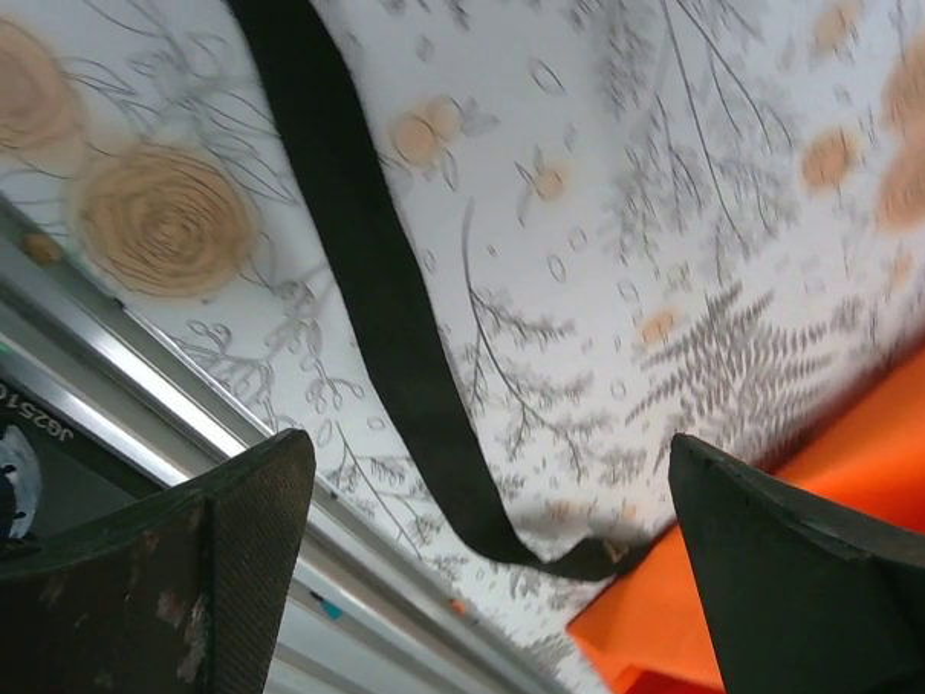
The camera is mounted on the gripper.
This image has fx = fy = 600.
**Which direction, left or right in the image, do you nudge the narrow black fabric ribbon near x=311, y=92 to move it nearer the bright orange paper cone near x=898, y=459?
(a) left (b) right**
(b) right

**Which side of the narrow black fabric ribbon near x=311, y=92 is the inner side, facing the bright orange paper cone near x=898, y=459, in the image, left or right?
(a) right (b) left**
(a) right

**After a quarter turn clockwise of the image, which of the narrow black fabric ribbon near x=311, y=92 or the bright orange paper cone near x=898, y=459 lies closer to the left edge?
(a) the bright orange paper cone (b) the narrow black fabric ribbon**
(a) the bright orange paper cone

